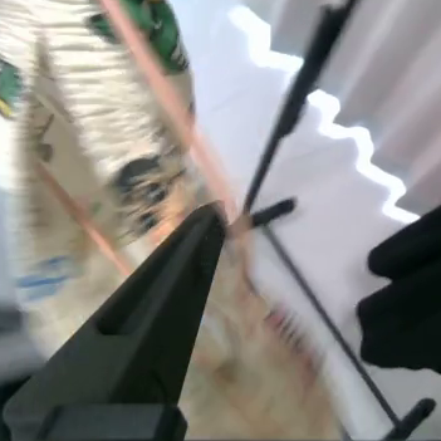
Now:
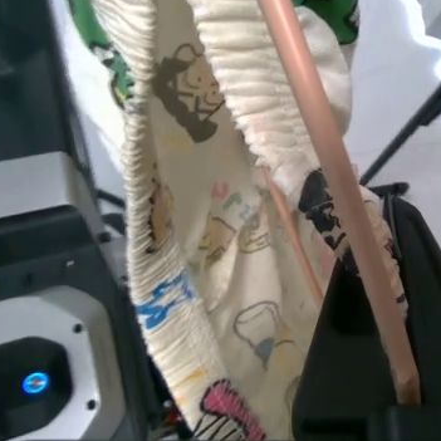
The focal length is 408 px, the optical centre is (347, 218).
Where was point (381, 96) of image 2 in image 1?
[251, 119]
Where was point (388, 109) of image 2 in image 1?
[262, 130]
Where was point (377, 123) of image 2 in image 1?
[254, 146]
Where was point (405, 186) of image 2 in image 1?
[292, 201]
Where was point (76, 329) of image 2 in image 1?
out of view
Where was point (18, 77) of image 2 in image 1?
out of view
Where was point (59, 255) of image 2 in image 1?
out of view
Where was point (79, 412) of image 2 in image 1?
out of view
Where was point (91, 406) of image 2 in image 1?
out of view
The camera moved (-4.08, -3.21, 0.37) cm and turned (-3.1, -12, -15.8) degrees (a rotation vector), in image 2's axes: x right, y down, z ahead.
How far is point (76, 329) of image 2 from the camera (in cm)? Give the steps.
Match in image 1: out of view, so can't triangulate
Estimated depth: about 33.1 cm
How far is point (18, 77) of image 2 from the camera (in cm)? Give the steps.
Match in image 1: out of view, so can't triangulate
Estimated depth: about 37.2 cm
